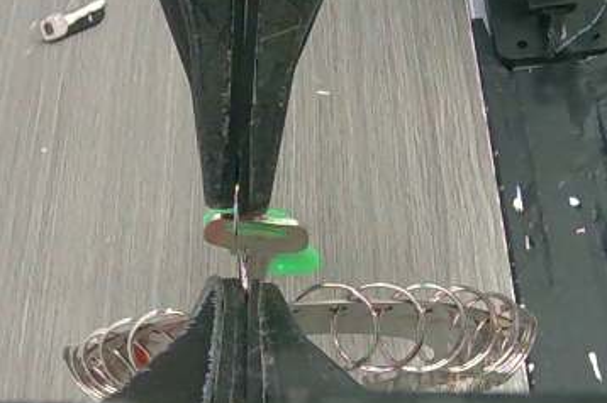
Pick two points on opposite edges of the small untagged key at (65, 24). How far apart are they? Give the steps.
Actual size ≈ 5.4 cm
Edge pixels: (36, 34), (104, 11)
Size in pixels = √((104 − 36)² + (34 − 11)²) = 72 px
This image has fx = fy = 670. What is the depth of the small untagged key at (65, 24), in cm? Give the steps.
Distance = focal length × actual size / size in pixels = 670 × 5.4 / 72 = 50.3 cm
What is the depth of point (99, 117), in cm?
45.6
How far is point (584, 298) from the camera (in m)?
0.331
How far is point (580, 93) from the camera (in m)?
0.379
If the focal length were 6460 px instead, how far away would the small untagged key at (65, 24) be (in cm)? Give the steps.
Distance = focal length × actual size / size in pixels = 6460 × 5.4 / 72 = 484.5 cm
